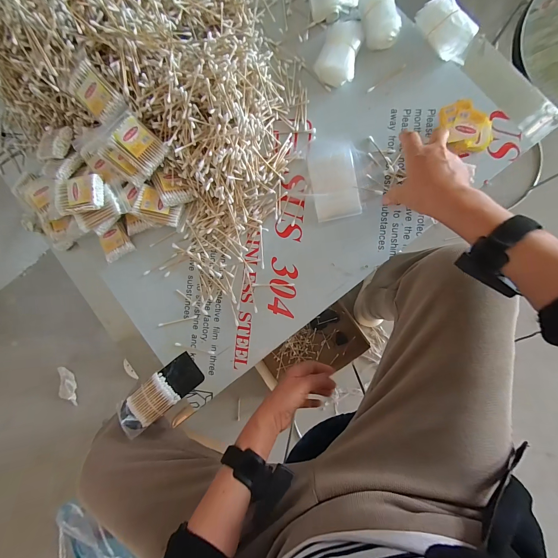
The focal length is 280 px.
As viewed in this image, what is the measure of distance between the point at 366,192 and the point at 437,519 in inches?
16.75

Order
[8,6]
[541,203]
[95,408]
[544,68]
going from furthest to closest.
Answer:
1. [95,408]
2. [541,203]
3. [544,68]
4. [8,6]

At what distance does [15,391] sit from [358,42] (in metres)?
1.675

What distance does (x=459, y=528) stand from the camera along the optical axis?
11.72 inches

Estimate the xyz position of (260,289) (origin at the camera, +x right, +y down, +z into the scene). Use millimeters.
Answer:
(-31, 17, 472)

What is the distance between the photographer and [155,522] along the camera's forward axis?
442 millimetres

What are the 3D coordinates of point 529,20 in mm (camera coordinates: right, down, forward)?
(399, -412, 447)

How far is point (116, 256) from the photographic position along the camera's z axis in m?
0.497

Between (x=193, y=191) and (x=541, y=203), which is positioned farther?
(x=541, y=203)

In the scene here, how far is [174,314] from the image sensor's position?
496 mm

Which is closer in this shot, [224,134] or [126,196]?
[224,134]

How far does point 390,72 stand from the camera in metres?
0.448

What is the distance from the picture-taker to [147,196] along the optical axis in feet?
1.507

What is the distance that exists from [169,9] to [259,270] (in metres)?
0.454

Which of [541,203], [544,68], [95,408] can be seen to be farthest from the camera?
[95,408]

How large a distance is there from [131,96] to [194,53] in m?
0.116

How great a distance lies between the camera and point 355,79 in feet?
1.489

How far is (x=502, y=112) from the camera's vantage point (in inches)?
16.69

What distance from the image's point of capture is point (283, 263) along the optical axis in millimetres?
469

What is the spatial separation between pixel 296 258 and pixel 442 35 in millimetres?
392

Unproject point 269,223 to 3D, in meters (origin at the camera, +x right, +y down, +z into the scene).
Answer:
(-0.016, -0.093, 0.470)

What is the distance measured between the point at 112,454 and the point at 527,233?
2.126 ft

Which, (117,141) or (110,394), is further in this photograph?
(110,394)
